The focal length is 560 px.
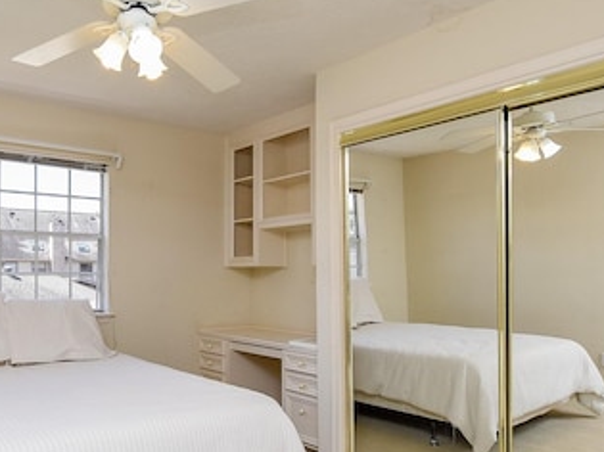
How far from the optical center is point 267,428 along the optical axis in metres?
2.25

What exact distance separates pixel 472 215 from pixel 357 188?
0.67 metres

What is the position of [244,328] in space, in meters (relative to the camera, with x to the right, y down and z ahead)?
(-0.49, 0.86, 4.57)

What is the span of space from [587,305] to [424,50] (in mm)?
1401

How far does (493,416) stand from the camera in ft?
8.68

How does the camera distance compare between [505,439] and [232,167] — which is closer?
[505,439]

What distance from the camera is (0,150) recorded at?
139 inches

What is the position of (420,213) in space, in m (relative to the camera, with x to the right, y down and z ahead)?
(0.60, -0.05, 3.08)

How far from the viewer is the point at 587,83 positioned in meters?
2.45

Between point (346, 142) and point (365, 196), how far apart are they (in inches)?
12.7

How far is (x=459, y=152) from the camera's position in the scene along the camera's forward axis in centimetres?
289

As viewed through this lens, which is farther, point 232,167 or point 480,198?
point 232,167

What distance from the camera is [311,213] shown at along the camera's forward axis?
401 centimetres

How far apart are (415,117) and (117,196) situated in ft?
7.33

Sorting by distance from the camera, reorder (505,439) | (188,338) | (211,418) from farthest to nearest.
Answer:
(188,338)
(505,439)
(211,418)

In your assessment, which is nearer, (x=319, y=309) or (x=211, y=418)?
(x=211, y=418)

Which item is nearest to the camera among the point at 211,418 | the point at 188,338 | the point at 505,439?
the point at 211,418

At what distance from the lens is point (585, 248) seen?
2560mm

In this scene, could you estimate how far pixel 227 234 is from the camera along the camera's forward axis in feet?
15.3

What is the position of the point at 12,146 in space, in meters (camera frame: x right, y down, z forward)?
(-1.94, -0.53, 3.53)

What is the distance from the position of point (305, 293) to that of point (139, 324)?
1.31m

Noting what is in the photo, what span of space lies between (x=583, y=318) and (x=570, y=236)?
354 mm

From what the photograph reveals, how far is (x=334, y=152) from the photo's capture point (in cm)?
333
